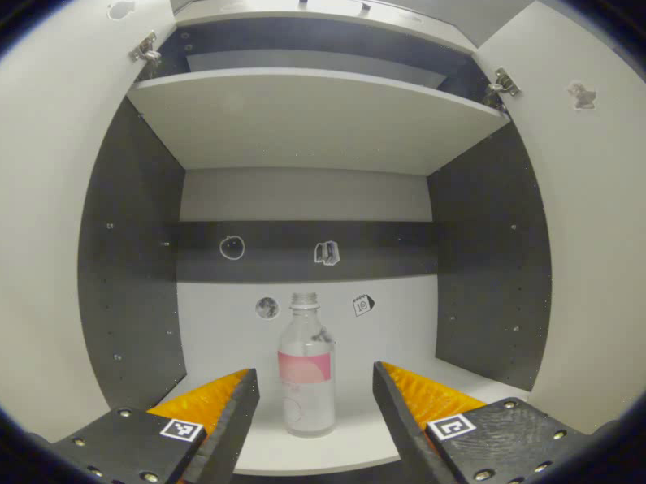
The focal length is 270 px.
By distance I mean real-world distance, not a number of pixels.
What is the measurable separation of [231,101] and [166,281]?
32.1cm

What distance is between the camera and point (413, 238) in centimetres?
50.8

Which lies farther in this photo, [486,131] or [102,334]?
[486,131]

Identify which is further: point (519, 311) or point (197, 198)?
point (197, 198)

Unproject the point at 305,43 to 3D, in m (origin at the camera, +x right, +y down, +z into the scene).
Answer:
(-0.021, -0.368, 0.304)

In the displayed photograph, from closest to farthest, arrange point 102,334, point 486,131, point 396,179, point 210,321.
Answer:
point 102,334 < point 486,131 < point 210,321 < point 396,179

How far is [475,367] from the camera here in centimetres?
35.9

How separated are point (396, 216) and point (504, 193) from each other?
0.23 metres

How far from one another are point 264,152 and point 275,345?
0.39m

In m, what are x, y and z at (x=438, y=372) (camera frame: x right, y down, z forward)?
(0.229, 0.288, 0.412)

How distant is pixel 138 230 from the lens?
0.899 feet

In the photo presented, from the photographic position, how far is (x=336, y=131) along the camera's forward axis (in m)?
0.36

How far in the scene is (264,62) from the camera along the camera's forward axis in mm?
345

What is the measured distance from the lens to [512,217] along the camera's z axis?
0.31 meters

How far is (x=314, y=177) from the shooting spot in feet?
1.60

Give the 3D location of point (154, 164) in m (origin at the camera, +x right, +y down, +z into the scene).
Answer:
(-0.245, -0.129, 0.307)

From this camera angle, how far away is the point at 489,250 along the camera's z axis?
1.192 feet

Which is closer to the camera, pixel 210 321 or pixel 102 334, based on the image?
pixel 102 334

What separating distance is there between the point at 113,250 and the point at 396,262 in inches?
18.35

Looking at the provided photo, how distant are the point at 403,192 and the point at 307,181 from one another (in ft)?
0.67

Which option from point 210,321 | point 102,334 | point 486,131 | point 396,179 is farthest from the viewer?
point 396,179

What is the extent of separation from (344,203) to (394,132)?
18.3 cm

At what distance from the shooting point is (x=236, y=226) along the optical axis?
0.44 m
